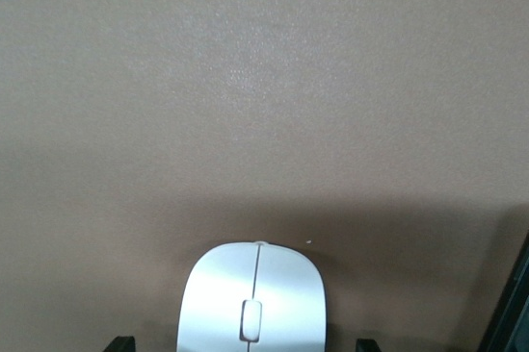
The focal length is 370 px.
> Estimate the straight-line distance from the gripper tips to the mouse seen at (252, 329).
1.0in, roughly.
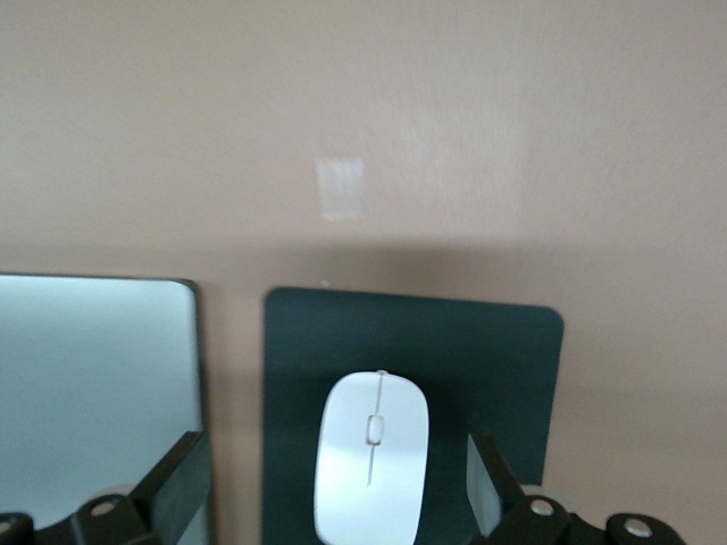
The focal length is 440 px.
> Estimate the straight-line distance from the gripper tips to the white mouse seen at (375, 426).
3.1in, roughly.
